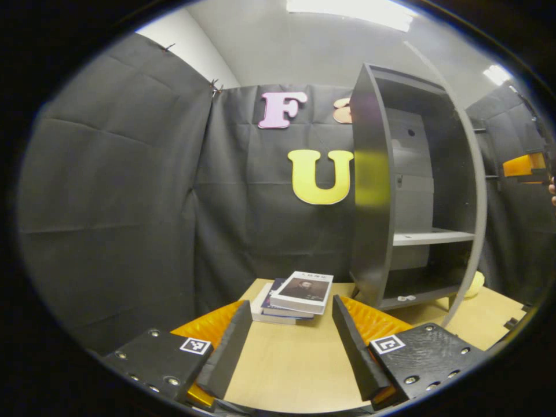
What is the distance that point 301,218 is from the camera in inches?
36.93

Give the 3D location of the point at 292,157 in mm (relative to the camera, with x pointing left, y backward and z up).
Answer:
(-77, -964, 315)

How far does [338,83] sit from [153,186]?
281.3 cm

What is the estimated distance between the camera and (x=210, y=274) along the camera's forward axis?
0.985 m

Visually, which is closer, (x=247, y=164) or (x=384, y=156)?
(x=384, y=156)

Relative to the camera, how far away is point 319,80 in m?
2.060

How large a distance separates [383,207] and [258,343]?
56.2cm

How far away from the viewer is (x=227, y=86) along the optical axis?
1919 millimetres

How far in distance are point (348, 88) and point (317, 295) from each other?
4.618 ft

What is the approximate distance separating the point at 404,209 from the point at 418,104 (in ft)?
1.848

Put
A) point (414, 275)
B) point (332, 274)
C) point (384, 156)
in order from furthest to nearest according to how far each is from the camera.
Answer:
point (332, 274) → point (414, 275) → point (384, 156)

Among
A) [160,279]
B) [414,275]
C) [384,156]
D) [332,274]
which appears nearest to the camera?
[384,156]

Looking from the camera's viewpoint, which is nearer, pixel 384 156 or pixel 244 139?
pixel 384 156

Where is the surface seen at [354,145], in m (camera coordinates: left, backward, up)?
(-0.318, -0.687, 0.301)

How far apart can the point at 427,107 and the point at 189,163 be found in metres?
1.252

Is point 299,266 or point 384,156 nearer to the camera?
point 384,156

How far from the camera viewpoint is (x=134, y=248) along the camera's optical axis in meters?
0.536

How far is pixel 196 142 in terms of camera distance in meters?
0.941

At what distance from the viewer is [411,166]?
0.632 metres

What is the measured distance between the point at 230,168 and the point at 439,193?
104.7cm

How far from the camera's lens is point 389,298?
404 mm

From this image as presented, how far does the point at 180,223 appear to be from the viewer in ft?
2.723

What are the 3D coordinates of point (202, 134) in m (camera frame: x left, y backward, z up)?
(0.466, -0.986, 0.515)
